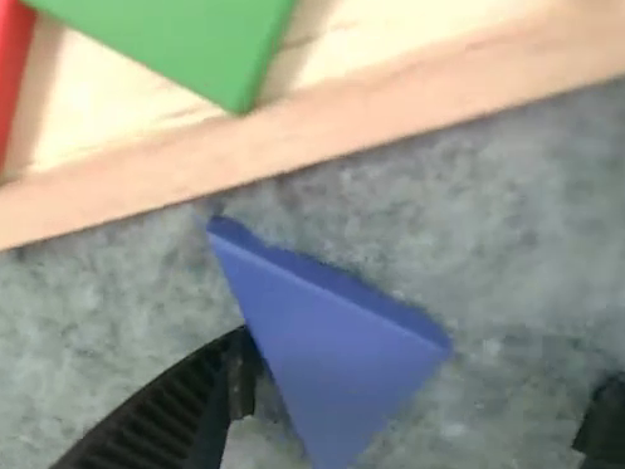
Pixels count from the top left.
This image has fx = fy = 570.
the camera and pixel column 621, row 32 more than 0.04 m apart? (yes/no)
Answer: Yes.
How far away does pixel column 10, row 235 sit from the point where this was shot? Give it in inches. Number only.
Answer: 4.2
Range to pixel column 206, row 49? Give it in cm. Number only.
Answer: 8.9
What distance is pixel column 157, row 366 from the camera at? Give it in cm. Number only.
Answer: 12.7
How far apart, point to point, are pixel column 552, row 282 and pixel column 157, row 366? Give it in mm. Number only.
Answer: 85
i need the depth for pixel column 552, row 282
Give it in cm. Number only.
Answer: 11.5
